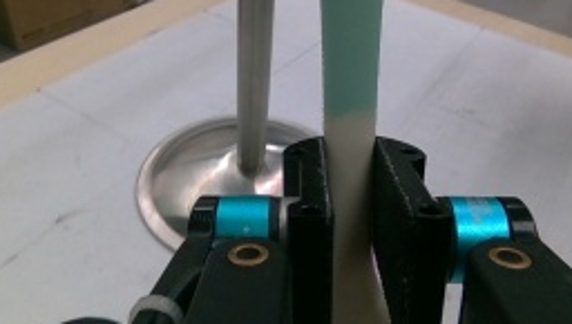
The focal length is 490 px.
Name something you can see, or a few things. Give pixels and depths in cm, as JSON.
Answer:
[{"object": "spoon", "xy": [349, 56], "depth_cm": 9.0}]

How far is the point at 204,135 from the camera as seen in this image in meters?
0.361

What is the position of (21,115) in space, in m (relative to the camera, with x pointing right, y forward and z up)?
(-0.202, 0.373, 0.036)

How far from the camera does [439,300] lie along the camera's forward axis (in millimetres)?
76

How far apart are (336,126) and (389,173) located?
0.050 feet

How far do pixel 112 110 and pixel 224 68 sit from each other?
112mm

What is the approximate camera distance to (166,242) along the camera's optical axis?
0.287 metres

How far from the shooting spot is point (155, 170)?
0.329 meters

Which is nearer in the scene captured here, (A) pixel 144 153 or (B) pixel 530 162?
(A) pixel 144 153

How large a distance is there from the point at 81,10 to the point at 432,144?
5.601 feet

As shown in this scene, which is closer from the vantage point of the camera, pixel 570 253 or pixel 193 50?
pixel 570 253

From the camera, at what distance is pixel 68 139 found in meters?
0.357

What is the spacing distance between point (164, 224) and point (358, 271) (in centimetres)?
21.5

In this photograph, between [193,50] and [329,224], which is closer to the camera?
[329,224]

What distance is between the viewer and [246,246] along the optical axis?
0.071 metres

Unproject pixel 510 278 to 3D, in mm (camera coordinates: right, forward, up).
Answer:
(30, 63, -15)

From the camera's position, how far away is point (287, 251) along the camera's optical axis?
2.99 inches

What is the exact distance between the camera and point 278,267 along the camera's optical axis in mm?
66
